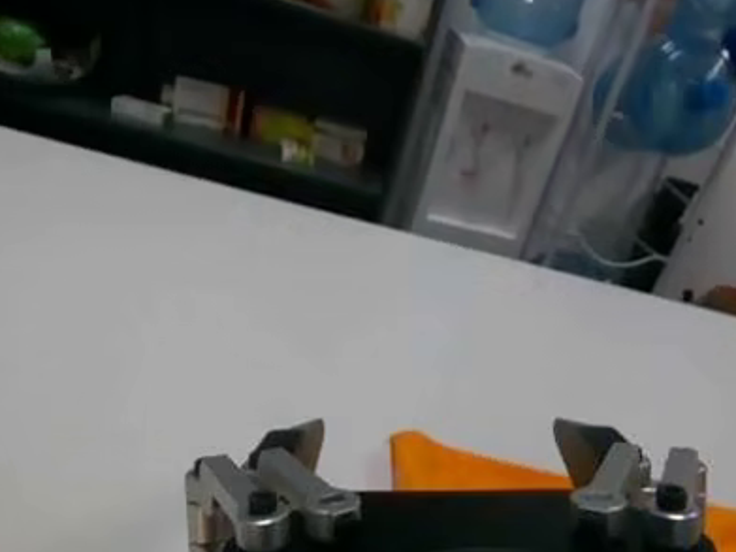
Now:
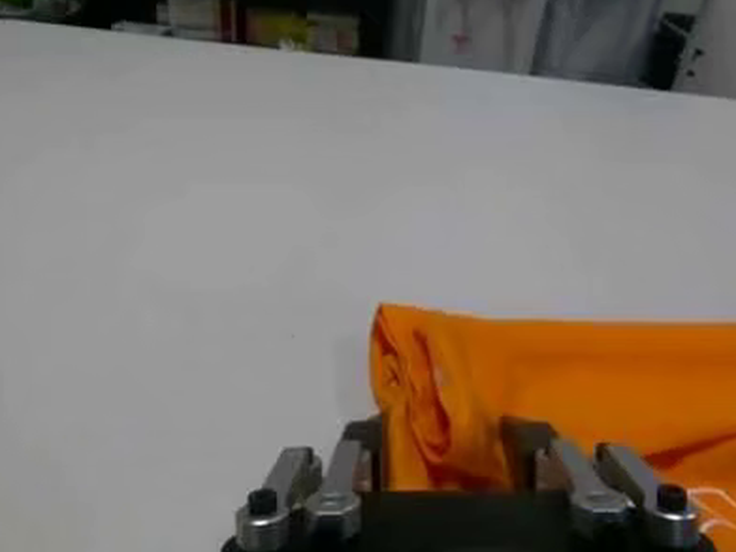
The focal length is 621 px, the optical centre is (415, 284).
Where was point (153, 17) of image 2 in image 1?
[157, 97]
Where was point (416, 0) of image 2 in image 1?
[429, 128]
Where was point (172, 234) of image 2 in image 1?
out of view
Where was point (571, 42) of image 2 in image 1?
[573, 188]
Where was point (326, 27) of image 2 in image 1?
[333, 136]
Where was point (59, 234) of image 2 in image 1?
out of view
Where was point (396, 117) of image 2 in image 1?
[419, 330]
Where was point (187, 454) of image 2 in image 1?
out of view
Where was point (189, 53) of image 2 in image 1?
[176, 197]
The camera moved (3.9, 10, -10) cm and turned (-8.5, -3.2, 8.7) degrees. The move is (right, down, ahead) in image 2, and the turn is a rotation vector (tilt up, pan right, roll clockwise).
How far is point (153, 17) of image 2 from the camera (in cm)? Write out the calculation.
Match in image 1: (157, 97)
Lens distortion: small
Corrected for the turn = (157, 97) rotated by (8.5, 3.2, -8.7) degrees = (152, 38)
Parallax in y = 38 - 17 = 21 px
Pixels from centre = 38 - 284 = -246 px
Depth = (focal length * move down - pixels from centre * move ahead) / parallax = (621 * 10 - (-246) * (-10)) / 21 = (6210 - 2460) / 21 = 3750 / 21 = 178.6 cm
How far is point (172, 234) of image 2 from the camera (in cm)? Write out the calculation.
Match in image 1: out of view, so can't triangulate
Depth by eye: about 32.0 cm
